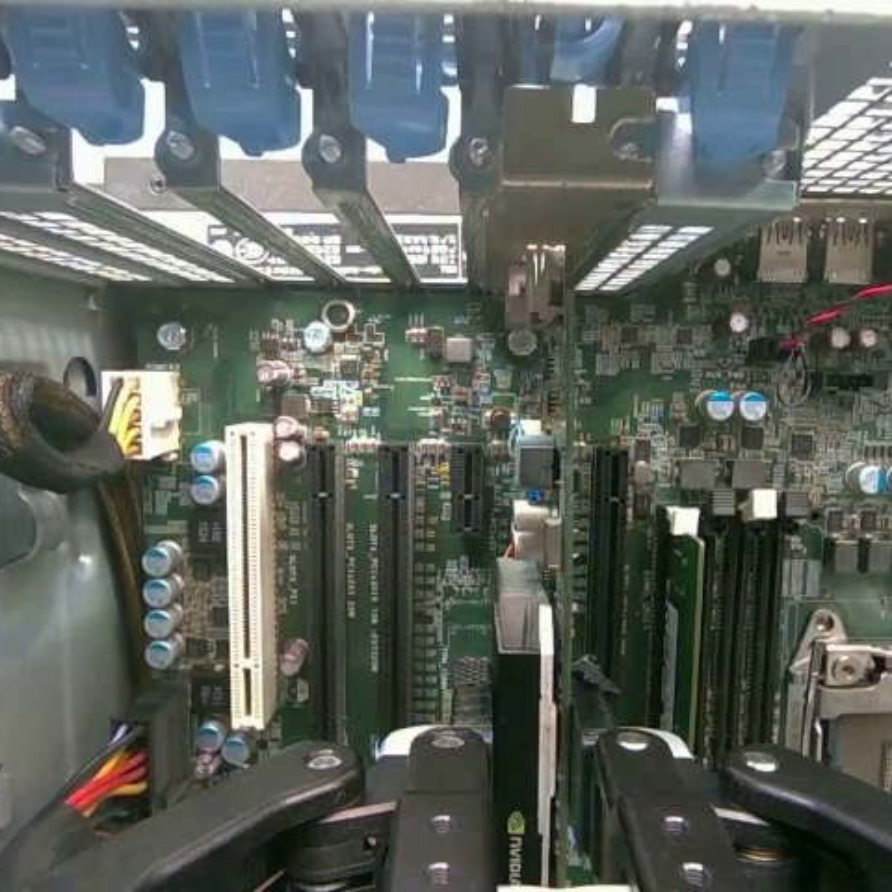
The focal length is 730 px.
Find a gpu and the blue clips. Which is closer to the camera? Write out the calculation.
Gpu: at (524, 707), depth ≈ 13.2 cm
Blue clips: at (400, 75), depth ≈ 8.7 cm
Depths: 8.7 < 13.2
Closer to the camera: blue clips
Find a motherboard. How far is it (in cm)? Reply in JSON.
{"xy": [459, 409], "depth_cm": 21.2}
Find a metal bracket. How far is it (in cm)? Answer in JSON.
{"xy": [541, 149], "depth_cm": 9.9}
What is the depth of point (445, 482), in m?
0.214
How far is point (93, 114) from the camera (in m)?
0.091
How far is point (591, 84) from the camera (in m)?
0.097
